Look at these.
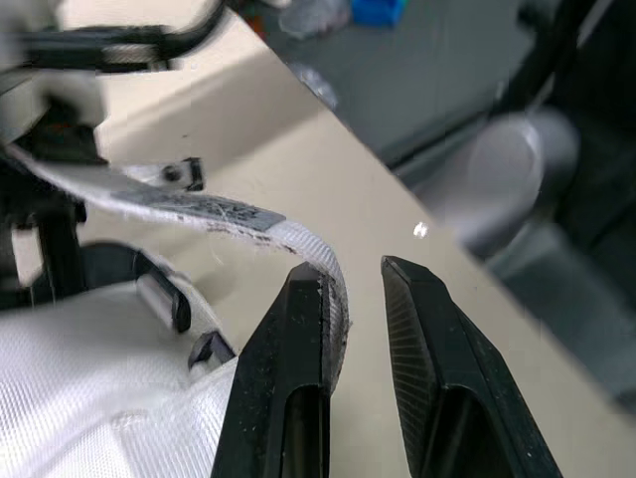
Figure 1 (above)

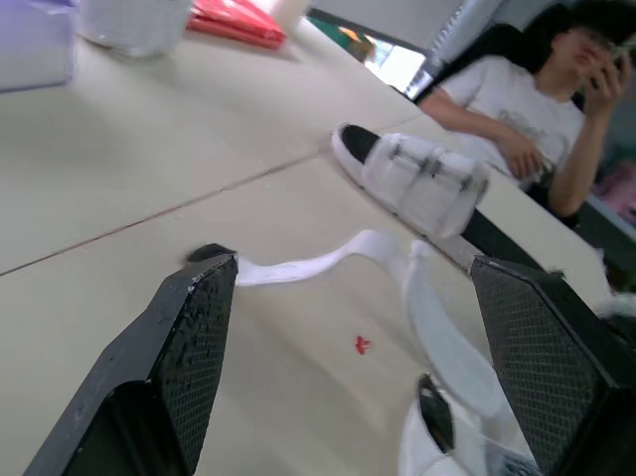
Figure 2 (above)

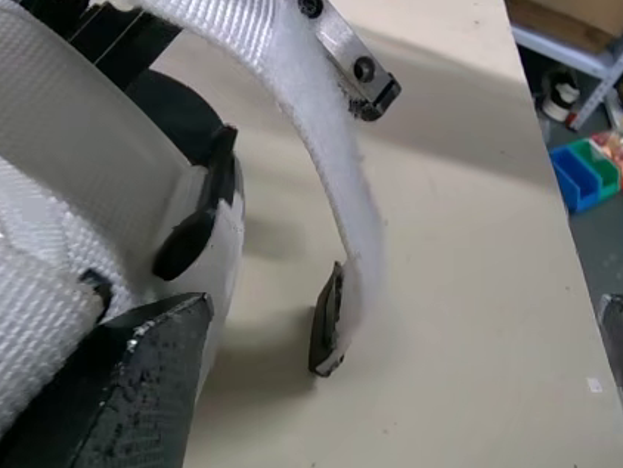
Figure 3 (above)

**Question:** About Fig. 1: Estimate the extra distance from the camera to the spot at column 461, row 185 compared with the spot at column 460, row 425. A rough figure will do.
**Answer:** About 279 mm.

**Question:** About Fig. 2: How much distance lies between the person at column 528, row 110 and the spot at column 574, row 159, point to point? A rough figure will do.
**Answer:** About 198 mm.

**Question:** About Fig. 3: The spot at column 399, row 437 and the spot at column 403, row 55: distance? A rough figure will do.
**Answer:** About 180 mm.

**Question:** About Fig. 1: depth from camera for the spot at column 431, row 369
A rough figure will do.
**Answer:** About 61 mm.

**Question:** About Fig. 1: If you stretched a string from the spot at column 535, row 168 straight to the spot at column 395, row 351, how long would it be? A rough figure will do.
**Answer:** About 290 mm.

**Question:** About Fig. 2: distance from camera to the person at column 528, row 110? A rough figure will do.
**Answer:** About 1148 mm.

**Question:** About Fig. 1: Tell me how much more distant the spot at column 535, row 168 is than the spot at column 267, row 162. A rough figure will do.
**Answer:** About 102 mm.

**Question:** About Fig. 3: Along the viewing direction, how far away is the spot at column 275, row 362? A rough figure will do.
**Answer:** About 138 mm.

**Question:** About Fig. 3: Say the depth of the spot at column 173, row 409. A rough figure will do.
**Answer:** About 82 mm.

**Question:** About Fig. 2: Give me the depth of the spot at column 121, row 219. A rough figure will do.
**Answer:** About 208 mm.

